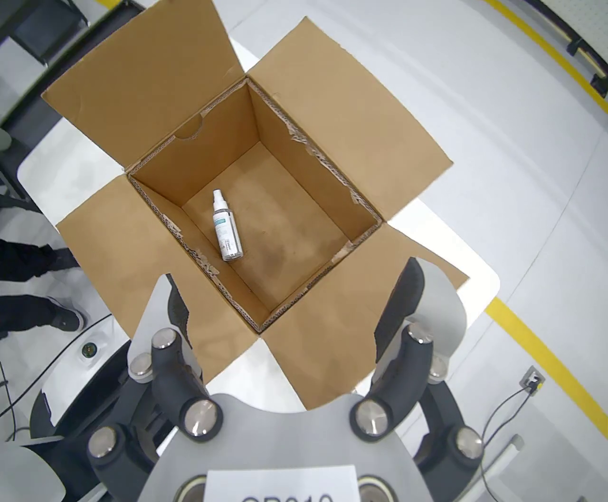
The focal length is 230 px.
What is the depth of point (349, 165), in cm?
32.1
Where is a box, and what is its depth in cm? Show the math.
Location: (305, 118)
Endpoints: (116, 318), (370, 74)
Apparent span = sqrt((370 - 116)**2 + (318 - 74)**2) = 352 px
True span ~ 47.7 cm
Distance = focal length * true span / apparent span = 230 * 47.7 / 352 = 31.2 cm
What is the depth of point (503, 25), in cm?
123.1
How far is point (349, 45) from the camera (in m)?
1.192
